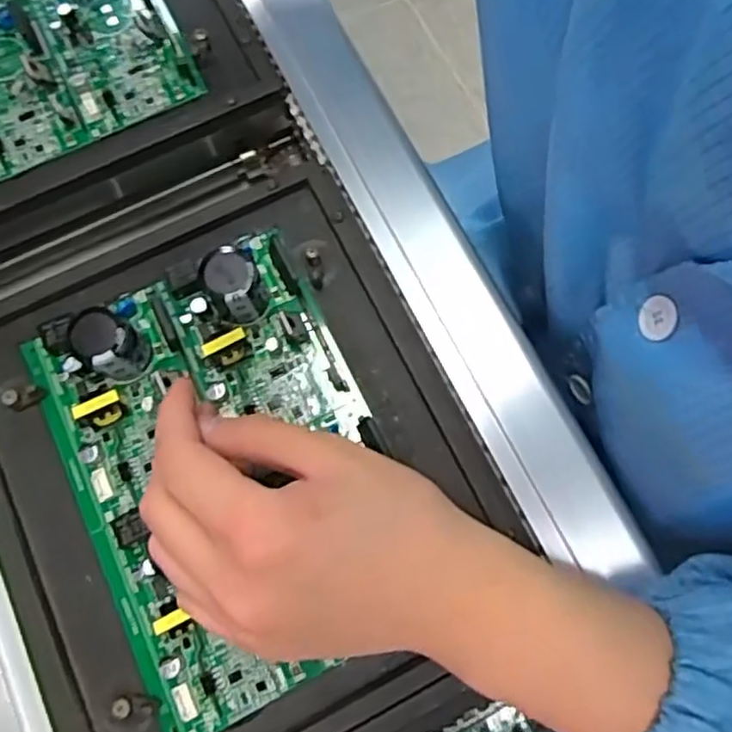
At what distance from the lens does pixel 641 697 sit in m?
0.256

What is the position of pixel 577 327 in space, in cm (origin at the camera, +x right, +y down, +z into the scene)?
(11.3, -2.2, 36.7)

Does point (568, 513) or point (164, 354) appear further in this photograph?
point (568, 513)

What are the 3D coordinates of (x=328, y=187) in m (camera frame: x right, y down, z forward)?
(-0.021, -0.102, 0.386)

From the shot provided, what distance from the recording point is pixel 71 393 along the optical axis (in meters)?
0.377

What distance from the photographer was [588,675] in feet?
0.844

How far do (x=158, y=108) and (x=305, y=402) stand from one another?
0.202 meters

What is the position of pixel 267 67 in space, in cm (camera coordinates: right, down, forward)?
(-5.9, -18.0, 40.5)

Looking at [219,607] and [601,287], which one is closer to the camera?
[219,607]

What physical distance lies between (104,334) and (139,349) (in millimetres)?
41

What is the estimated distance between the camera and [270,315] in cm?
38.0

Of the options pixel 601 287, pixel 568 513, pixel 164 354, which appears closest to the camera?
pixel 601 287

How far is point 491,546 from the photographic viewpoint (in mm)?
262

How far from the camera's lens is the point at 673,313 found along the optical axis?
29.4 cm

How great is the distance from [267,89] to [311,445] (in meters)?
0.239

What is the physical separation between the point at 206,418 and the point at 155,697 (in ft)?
0.501

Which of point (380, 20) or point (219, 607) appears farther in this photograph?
point (380, 20)

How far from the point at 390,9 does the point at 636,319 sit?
3.791 ft

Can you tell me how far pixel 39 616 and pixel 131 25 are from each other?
338 millimetres

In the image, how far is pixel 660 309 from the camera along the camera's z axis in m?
0.300

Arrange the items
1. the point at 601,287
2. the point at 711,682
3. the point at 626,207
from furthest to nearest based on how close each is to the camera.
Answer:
the point at 601,287, the point at 626,207, the point at 711,682

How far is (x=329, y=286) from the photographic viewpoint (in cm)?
38.7

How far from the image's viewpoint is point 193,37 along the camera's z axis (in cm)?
40.7
